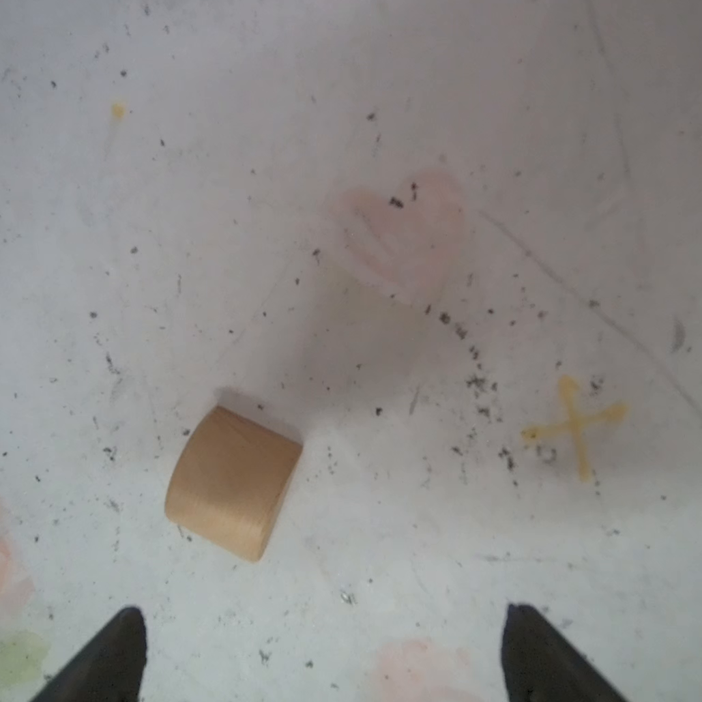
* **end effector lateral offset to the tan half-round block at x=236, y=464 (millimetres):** left: 23
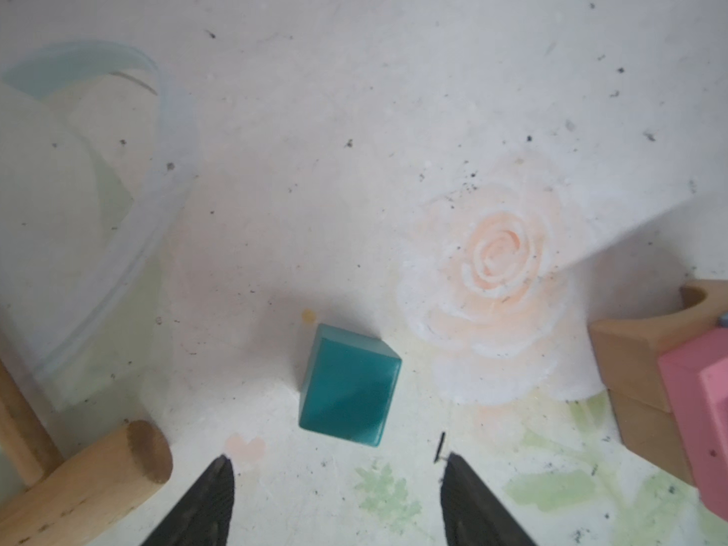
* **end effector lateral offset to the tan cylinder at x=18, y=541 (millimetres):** left: 104
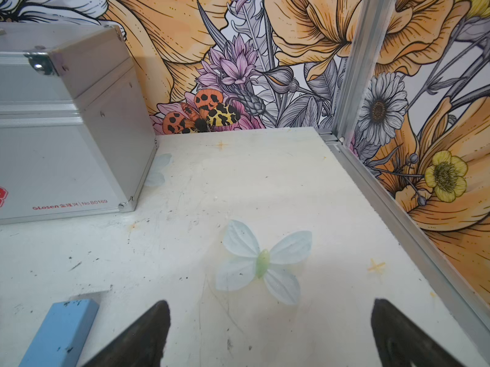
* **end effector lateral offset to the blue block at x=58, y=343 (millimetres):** left: 157
